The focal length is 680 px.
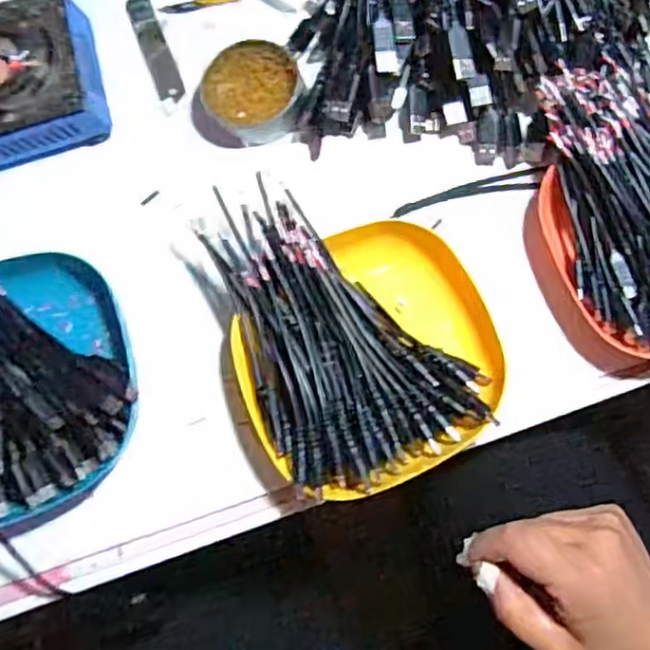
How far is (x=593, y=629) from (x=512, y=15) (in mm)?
340

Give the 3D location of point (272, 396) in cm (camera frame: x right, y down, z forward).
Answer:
(-2.3, 3.4, 40.2)

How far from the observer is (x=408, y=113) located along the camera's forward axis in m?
0.428

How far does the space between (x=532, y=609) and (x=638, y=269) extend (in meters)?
0.193

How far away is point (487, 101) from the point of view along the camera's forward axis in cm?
40.5

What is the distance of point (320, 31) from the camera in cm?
44.8

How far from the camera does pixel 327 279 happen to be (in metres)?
0.406

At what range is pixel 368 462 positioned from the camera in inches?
15.32

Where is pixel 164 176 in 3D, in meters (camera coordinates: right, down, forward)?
(-0.100, -0.102, 0.474)

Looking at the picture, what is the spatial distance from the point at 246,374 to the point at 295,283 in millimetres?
57

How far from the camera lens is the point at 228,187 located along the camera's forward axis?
46.5 cm

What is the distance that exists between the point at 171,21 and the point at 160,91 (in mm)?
57

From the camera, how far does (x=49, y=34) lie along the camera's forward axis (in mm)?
455

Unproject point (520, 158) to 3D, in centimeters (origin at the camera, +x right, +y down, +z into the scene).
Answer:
(12.8, -10.9, 42.3)

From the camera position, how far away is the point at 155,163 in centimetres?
47.7

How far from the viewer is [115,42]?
0.495 m

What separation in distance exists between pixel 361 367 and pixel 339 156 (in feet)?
0.480
